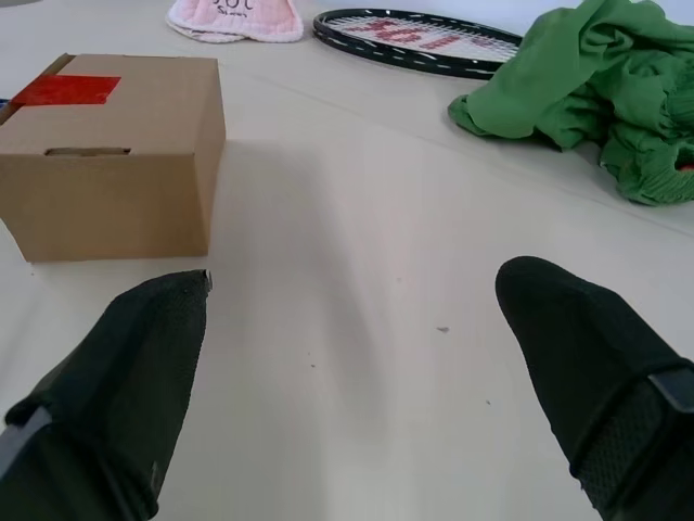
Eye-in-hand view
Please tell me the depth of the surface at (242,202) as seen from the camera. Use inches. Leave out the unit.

10.5

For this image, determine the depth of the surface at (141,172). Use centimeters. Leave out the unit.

18.8

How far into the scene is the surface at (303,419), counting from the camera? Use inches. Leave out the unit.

6.3

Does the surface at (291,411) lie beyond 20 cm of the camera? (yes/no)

No.

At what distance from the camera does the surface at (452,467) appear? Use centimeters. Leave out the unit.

14.9

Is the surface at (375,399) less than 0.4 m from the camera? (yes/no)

Yes.

